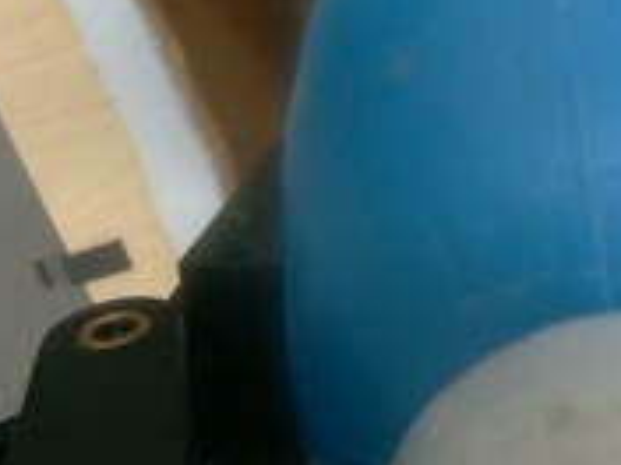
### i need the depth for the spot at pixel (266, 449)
It's roughly 8.8 centimeters from the lens.

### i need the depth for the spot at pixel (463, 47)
It's roughly 7.0 centimeters from the lens.

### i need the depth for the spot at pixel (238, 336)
It's roughly 8.4 centimeters from the lens.

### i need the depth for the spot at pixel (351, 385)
It's roughly 7.2 centimeters from the lens.

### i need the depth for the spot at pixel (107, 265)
It's roughly 53.8 centimeters from the lens.

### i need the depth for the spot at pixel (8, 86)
It's roughly 51.8 centimeters from the lens.

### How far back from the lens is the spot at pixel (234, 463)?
Its depth is about 8.9 centimeters.

